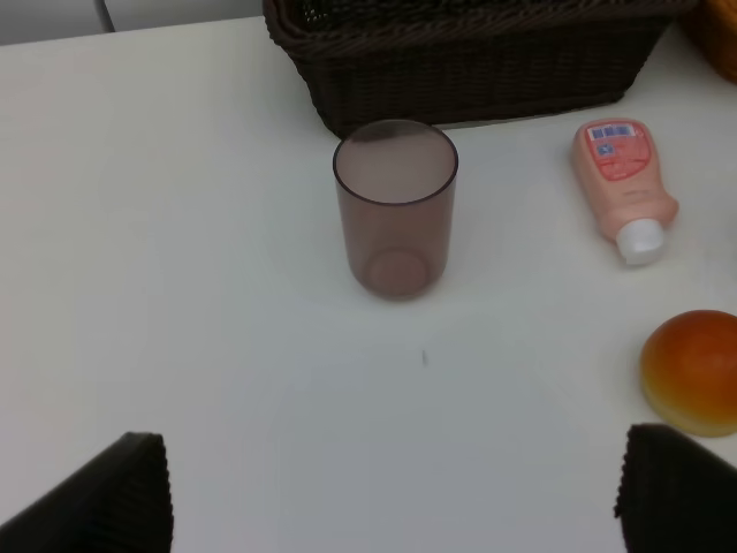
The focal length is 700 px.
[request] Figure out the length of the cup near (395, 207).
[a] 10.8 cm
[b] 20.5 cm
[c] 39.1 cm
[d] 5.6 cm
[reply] a
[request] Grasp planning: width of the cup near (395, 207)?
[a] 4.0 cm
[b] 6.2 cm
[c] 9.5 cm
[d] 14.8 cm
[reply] b
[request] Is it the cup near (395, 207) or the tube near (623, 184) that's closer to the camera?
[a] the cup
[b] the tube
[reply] a
